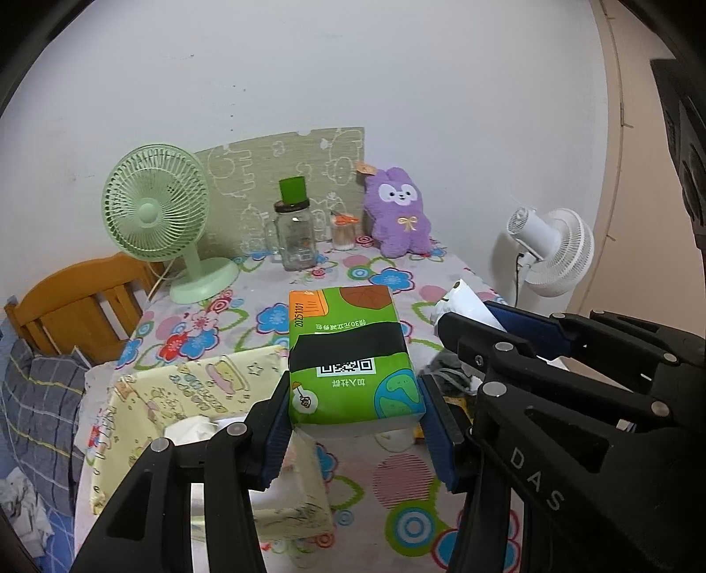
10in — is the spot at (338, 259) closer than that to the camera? Nope
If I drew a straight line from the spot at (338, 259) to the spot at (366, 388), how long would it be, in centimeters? 49.8cm
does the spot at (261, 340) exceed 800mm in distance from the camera Nope
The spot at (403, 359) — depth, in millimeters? 110mm
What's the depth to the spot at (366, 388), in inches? 4.0in
